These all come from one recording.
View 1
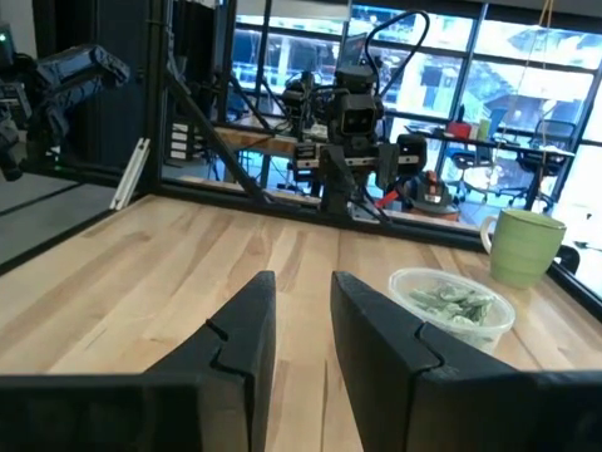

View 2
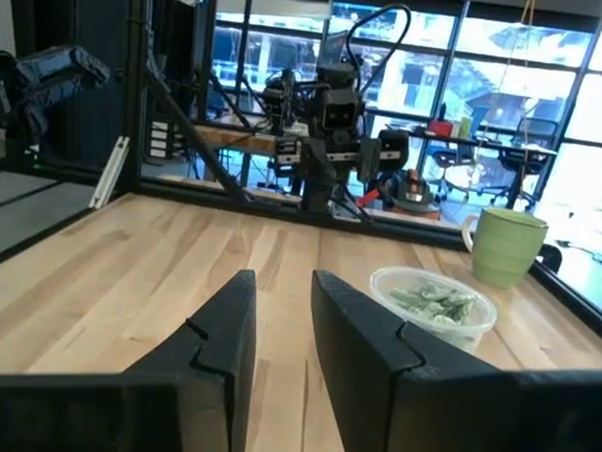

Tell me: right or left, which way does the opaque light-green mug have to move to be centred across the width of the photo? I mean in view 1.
Left.
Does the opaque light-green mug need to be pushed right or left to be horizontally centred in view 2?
Left.
